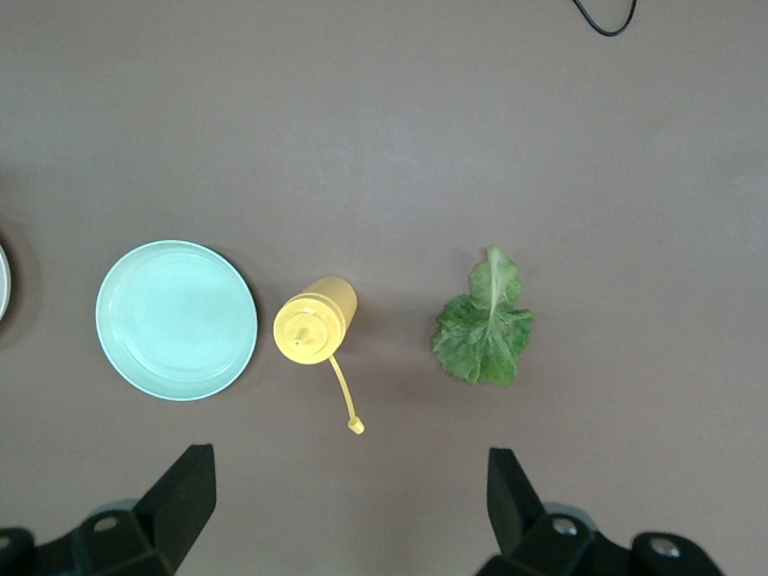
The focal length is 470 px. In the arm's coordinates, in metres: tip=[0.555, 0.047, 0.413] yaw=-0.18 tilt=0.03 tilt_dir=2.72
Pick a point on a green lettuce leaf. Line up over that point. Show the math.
Green lettuce leaf: at (481, 336)
Spot straight below the gripper: (384, 301)
Error right in the picture ≈ 0.118 m
Error up in the picture ≈ -0.041 m
Picture right, in the arm's axes = (cos(yaw), sin(yaw)) = (cos(-0.18), sin(-0.18)) = (0.984, -0.179)
Picture up, in the arm's axes = (-sin(yaw), cos(yaw)) = (0.179, 0.984)
Move = error right · picture right + error up · picture up = 0.118 · (0.984, -0.179) + (-0.041) · (0.179, 0.984) = (0.109, -0.061) m
Target = tip + move = (0.555, 0.047) + (0.109, -0.061) = (0.664, -0.014) m
Length of the move = √(0.109² + (-0.061)²) = 0.125 m
Lined up to begin with (within 0.02 m)? 0.125 ≥ 0.02, so no
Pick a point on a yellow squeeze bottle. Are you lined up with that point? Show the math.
Yellow squeeze bottle: at (313, 321)
Spot straight below the gripper: (384, 301)
Error right in the picture ≈ -0.057 m
Error up in the picture ≈ 0.007 m (measured in the arm's xy plane; from this camera angle, the point appears below the landing spot)
Picture right, in the arm's axes = (cos(yaw), sin(yaw)) = (cos(-0.18), sin(-0.18)) = (0.984, -0.179)
Picture up, in the arm's axes = (-sin(yaw), cos(yaw)) = (0.179, 0.984)
Move = error right · picture right + error up · picture up = -0.057 · (0.984, -0.179) + 0.007 · (0.179, 0.984) = (-0.055, 0.017) m
Target = tip + move = (0.555, 0.047) + (-0.055, 0.017) = (0.500, 0.064) m
Length of the move = √((-0.055)² + 0.017²) = 0.058 m
Lined up (within 0.02 m)? 0.058 ≥ 0.02, so no
